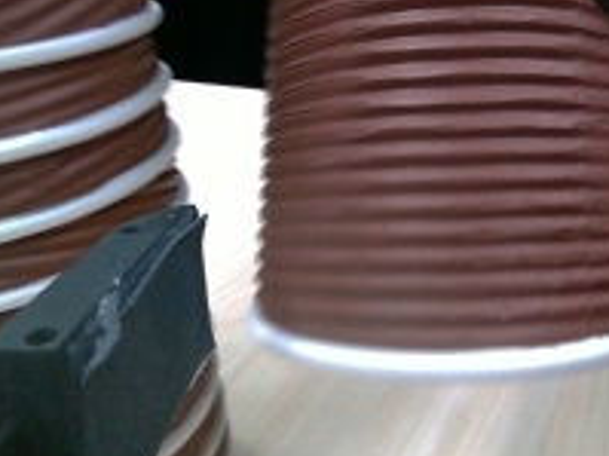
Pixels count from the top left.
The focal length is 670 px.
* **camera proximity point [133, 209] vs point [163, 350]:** Point [163, 350]
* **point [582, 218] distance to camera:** 4 inches
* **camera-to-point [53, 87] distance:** 5 inches
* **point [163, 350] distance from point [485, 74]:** 2 inches
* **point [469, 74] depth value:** 4 inches
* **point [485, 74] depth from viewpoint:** 4 inches
